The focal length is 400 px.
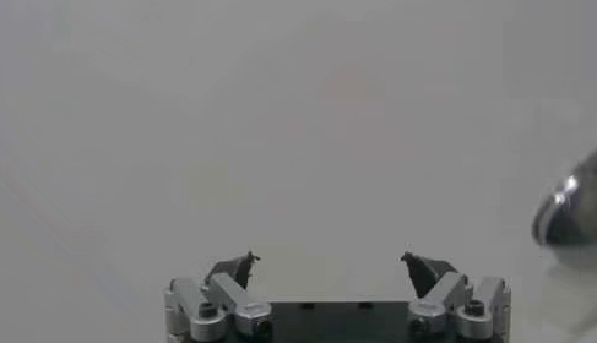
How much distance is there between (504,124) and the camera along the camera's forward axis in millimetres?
554

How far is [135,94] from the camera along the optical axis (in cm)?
55.9

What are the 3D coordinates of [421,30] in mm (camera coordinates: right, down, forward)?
(169, -195, 549)

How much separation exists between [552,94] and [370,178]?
0.280 metres

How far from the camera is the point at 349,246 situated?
55.7 centimetres

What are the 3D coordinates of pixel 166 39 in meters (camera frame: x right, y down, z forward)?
(-0.182, -0.181, 0.558)

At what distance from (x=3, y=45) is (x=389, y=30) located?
0.538m

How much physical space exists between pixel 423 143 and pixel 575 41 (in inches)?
10.14

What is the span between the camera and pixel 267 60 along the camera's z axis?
21.80 inches

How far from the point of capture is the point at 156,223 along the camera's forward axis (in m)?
0.561

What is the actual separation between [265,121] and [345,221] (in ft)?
0.574

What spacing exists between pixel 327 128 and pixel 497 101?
240 mm

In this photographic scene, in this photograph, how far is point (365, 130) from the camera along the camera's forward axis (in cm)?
55.2

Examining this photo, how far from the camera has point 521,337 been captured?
0.561 meters

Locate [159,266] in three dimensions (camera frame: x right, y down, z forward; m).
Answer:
(-0.191, 0.131, 0.562)

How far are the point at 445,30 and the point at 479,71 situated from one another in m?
0.075

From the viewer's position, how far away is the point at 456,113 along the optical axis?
552 mm

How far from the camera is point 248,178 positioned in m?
0.557
